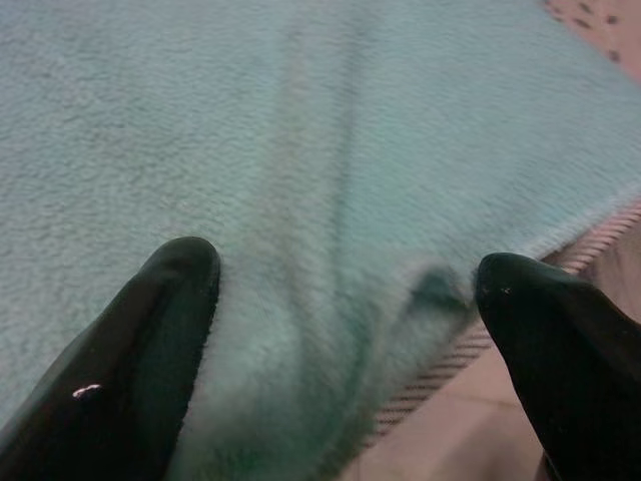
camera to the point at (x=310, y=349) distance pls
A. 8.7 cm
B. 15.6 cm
A
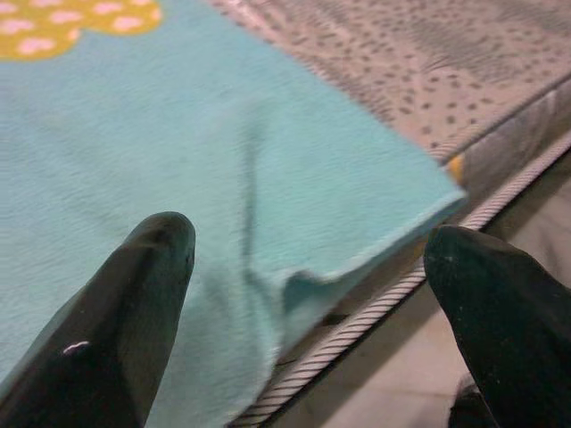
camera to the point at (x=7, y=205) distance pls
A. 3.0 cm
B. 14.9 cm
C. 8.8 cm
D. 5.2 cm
B
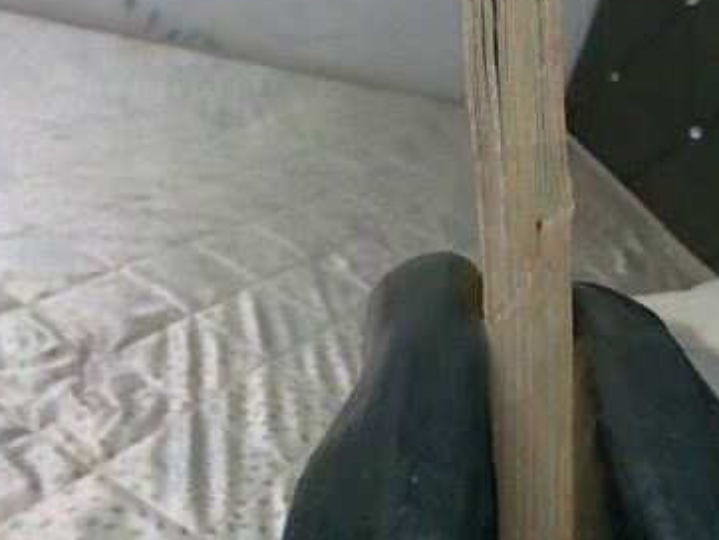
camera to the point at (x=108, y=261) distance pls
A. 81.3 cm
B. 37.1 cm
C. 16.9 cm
A
